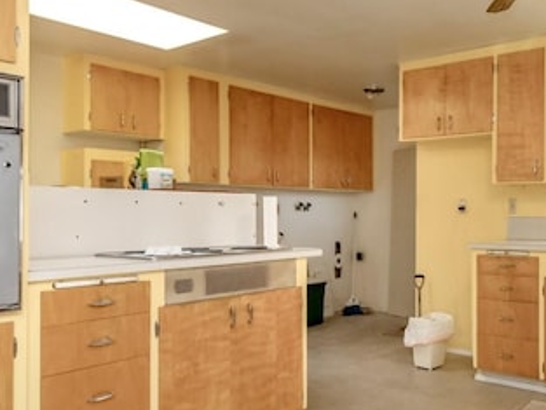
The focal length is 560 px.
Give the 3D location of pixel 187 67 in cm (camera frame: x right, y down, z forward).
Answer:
(-70, -119, 510)

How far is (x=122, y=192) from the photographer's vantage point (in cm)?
303

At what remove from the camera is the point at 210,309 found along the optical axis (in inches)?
104

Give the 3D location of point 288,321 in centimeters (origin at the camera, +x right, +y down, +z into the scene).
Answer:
(10, 64, 301)

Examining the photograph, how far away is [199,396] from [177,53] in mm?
3008

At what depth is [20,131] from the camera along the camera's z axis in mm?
2133

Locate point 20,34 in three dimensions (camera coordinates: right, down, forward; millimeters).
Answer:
(-865, -594, 2164)

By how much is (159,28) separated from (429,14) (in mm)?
1956

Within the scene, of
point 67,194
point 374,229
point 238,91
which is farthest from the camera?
point 374,229

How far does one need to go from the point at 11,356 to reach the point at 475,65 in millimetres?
3637

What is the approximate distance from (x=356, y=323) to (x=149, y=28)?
3.57m

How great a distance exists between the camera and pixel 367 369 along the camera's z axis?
416cm

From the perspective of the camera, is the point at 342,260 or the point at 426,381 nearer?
the point at 426,381

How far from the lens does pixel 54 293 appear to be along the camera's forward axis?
86.0 inches

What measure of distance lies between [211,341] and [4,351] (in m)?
0.88

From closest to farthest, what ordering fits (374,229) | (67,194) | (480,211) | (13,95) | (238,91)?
(13,95) < (67,194) < (480,211) < (238,91) < (374,229)

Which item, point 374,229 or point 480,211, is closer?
point 480,211

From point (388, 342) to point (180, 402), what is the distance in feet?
9.54

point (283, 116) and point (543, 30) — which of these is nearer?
point (543, 30)

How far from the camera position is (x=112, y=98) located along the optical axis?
488cm

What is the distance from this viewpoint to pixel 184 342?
255cm

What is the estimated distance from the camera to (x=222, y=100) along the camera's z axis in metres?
5.29

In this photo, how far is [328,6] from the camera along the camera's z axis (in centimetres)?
353
